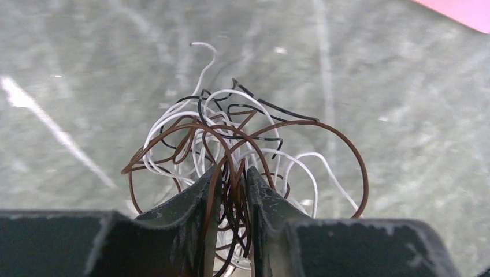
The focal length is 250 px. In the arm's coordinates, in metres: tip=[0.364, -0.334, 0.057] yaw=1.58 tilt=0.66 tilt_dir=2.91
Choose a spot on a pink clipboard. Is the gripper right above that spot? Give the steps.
Pink clipboard: pixel (458, 11)
Where the gripper would land: (234, 169)
Gap right in the image ≈ 0.181 m
Gap up in the image ≈ 0.105 m
Image right, in the arm's axes = (cos(yaw), sin(yaw)) = (cos(1.58), sin(1.58)) = (-0.009, 1.000)
Image up, in the arm's axes = (-sin(yaw), cos(yaw)) = (-1.000, -0.009)
Move = gap right × image right + gap up × image up = 0.181 × (-0.009, 1.000) + 0.105 × (-1.000, -0.009) = (-0.107, 0.180) m
Goal = tip + move = (0.364, -0.334) + (-0.107, 0.180) = (0.257, -0.154) m
Length of the move = √((-0.107)² + 0.180²) = 0.209 m
Lined up (within 0.02 m)? 0.209 ≥ 0.02, so no
